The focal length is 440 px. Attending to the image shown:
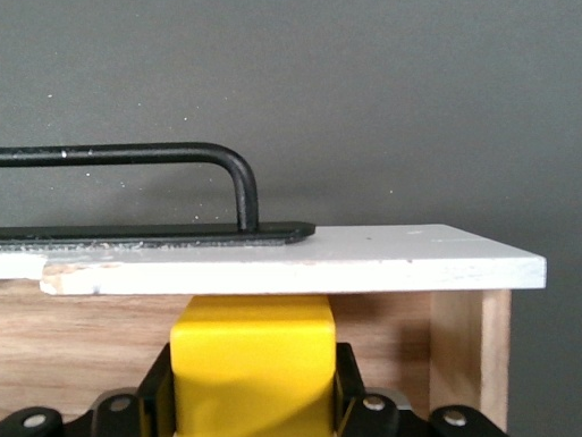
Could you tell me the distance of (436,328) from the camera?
185mm

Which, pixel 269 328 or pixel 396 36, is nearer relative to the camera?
pixel 269 328

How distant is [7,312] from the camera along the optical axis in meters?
0.174

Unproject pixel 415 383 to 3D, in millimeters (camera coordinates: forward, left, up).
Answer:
(194, -55, -72)

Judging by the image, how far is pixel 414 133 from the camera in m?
0.301

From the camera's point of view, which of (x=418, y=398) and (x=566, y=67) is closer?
(x=418, y=398)

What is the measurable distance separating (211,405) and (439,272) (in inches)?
2.98

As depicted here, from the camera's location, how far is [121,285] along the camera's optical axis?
0.114m

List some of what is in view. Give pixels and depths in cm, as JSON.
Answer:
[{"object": "yellow block", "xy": [253, 379], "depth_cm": 12.7}]

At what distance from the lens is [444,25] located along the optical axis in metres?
0.294

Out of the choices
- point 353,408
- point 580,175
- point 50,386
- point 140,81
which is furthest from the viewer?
point 580,175

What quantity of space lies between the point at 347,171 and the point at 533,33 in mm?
155

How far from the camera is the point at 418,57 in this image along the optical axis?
29.5 cm

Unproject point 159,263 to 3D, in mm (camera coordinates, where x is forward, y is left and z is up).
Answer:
(116, 35, -12)

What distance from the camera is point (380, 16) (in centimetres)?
29.1

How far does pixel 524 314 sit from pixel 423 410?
0.166 metres

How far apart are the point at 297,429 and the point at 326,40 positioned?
244 mm

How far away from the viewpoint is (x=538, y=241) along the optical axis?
0.313 metres
